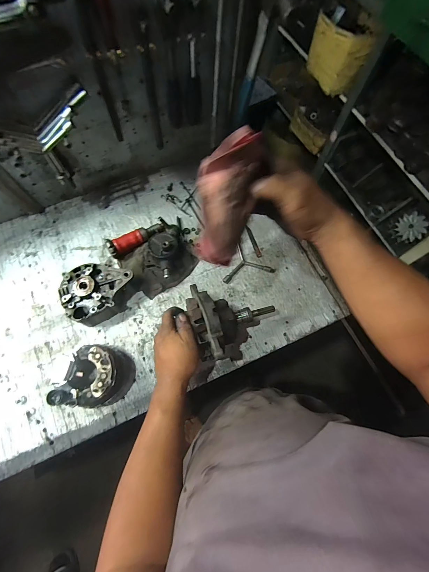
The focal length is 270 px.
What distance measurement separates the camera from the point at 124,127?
620 millimetres

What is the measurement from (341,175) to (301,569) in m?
1.50

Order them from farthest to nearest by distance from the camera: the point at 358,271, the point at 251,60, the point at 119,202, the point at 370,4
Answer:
the point at 370,4, the point at 119,202, the point at 251,60, the point at 358,271

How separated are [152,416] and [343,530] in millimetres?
307

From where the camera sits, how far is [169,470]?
0.37m

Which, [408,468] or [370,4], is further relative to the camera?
[370,4]

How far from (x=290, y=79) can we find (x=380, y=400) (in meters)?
1.79

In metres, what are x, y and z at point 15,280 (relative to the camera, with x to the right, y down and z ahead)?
(-0.485, -0.012, 0.645)

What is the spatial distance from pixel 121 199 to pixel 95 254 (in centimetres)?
16.9

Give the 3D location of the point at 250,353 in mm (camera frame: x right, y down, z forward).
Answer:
(79, 152, 595)

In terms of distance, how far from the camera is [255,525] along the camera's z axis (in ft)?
0.74

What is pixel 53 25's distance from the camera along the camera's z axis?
407 mm

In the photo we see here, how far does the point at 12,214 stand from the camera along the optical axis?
709 millimetres

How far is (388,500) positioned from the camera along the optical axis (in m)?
0.19

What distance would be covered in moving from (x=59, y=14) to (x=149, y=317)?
0.53 m

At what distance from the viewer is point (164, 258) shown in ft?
2.05

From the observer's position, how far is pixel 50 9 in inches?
15.54

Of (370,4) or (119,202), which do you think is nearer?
(119,202)

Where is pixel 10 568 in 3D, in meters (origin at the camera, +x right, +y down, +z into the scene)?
(-0.839, 1.166, 1.053)

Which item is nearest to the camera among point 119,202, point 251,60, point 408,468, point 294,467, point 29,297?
point 408,468

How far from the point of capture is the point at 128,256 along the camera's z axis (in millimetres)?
664

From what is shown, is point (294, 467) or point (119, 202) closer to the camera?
point (294, 467)

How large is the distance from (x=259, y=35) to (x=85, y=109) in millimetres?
359
